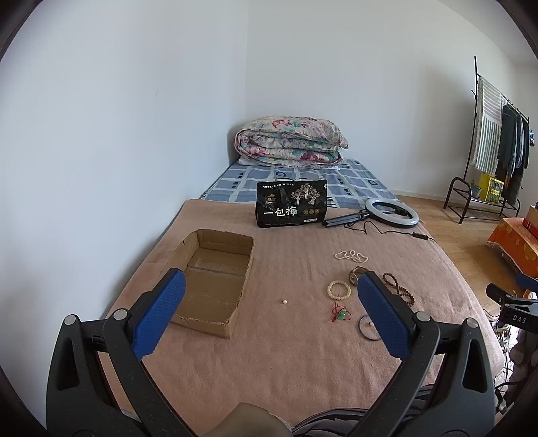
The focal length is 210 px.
- Actual length of the black snack bag at (292,203), please. Roughly is fine.
- 242 millimeters.
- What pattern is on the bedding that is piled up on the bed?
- A multicoloured floral print
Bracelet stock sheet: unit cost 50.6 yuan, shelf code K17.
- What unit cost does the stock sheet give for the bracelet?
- The stock sheet gives a unit cost of 50.6 yuan.
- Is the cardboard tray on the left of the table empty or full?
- The cardboard tray is empty.
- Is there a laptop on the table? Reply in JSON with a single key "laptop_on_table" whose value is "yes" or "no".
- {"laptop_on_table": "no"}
